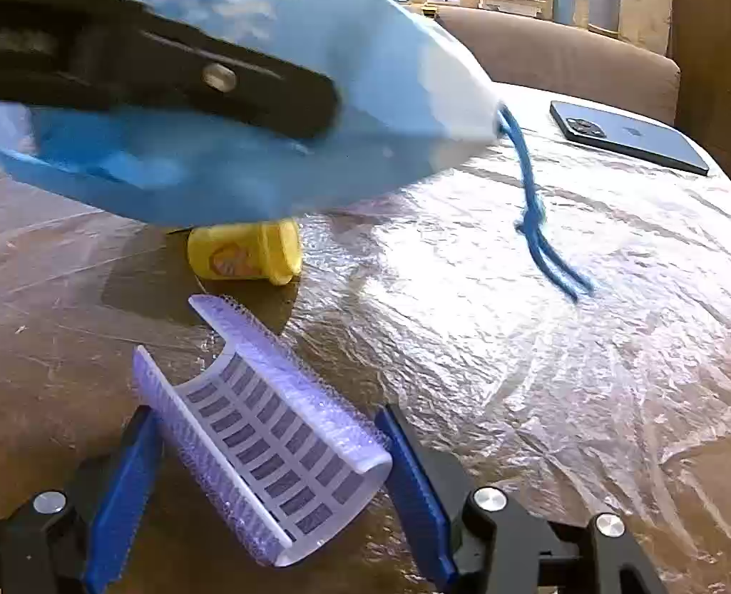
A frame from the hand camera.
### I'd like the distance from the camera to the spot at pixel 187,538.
4.8 inches

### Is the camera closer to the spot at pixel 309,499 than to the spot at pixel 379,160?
Yes

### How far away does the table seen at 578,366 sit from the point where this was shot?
6.8 inches

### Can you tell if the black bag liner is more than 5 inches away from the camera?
I can't answer that: there isn't a black bag liner in the photo.

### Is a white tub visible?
No

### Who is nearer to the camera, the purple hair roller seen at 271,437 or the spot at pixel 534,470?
The purple hair roller seen at 271,437

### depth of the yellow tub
7.4 inches

